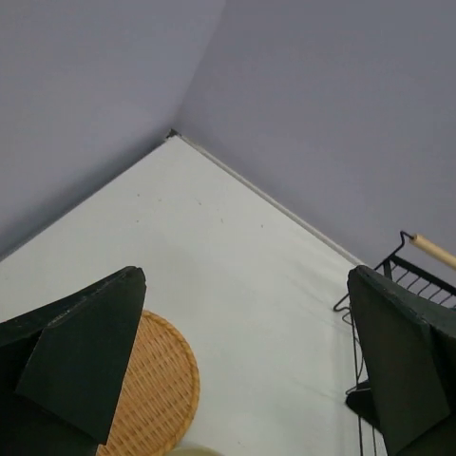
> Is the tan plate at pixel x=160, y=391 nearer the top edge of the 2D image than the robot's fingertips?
No.
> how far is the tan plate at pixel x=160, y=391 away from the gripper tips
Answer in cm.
33.1 cm.
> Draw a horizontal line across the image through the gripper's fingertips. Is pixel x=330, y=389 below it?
Yes.
